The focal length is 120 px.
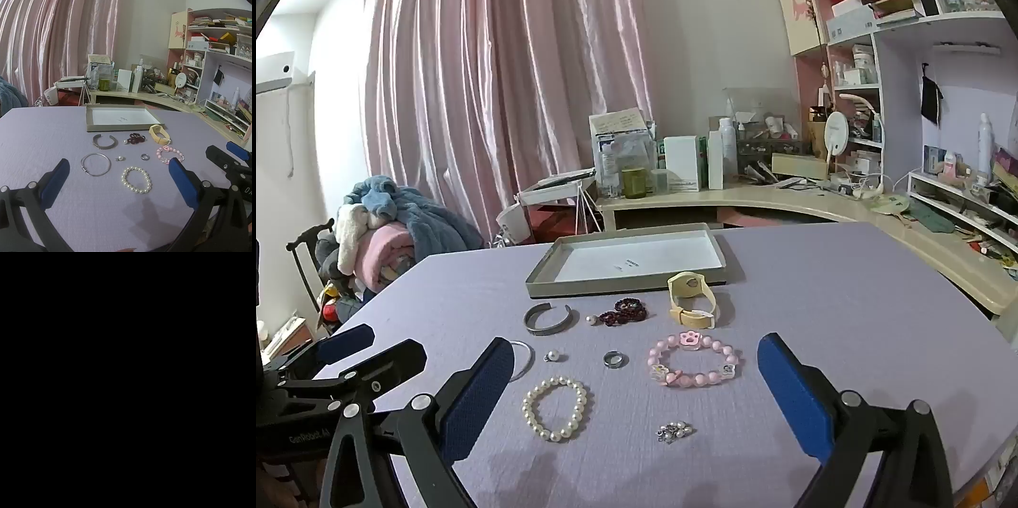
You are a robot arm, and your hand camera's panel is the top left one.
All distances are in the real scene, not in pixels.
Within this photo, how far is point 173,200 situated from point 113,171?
0.493 ft

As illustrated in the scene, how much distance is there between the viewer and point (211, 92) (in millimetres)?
986

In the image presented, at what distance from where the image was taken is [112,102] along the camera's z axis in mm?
958

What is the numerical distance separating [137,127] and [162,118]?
216 mm

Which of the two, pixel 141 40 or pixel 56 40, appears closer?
pixel 56 40

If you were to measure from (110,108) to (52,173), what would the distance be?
49.9cm

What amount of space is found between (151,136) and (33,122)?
0.463 metres

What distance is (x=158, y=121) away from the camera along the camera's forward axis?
504mm

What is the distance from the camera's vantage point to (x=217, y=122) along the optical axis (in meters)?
0.758

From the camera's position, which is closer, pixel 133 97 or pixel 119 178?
pixel 119 178

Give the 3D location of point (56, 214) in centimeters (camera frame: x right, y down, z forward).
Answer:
(-12.0, 15.7, 13.8)

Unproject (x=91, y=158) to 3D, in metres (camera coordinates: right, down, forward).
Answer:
(-0.085, 0.081, 0.284)

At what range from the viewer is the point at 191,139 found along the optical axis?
0.436m

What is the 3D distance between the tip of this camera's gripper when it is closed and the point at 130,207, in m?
0.130

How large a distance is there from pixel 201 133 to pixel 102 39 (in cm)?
119.1

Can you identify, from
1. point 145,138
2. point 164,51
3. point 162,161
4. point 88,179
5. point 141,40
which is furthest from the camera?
point 164,51

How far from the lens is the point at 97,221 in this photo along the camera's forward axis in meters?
0.150

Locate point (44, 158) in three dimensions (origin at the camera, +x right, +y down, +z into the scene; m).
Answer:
(-0.206, 0.082, 0.243)

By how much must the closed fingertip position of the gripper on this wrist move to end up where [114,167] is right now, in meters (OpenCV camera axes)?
(-0.019, 0.063, 0.140)

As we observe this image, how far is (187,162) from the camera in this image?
1.036ft

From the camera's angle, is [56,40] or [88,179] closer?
[88,179]

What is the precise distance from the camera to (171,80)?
1221 millimetres

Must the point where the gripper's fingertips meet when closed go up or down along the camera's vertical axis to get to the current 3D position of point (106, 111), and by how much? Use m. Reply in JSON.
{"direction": "up", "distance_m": 0.104}

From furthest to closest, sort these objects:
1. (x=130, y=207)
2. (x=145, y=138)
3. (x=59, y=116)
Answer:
(x=59, y=116) → (x=145, y=138) → (x=130, y=207)

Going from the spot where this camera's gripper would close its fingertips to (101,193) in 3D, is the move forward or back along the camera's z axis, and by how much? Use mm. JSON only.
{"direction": "forward", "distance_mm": 73}

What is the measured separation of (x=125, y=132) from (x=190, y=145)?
0.250 metres

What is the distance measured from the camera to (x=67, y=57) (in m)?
0.888
